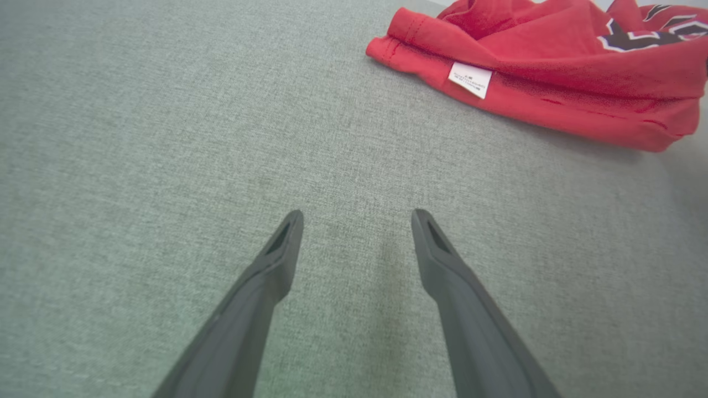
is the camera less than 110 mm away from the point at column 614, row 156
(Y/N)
N.
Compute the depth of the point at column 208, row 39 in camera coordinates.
17.2 cm.
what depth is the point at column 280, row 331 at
10.7 cm.
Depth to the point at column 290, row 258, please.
8.9 cm.
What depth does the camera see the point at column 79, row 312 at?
9.8 cm.
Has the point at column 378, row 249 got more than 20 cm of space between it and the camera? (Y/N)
N.
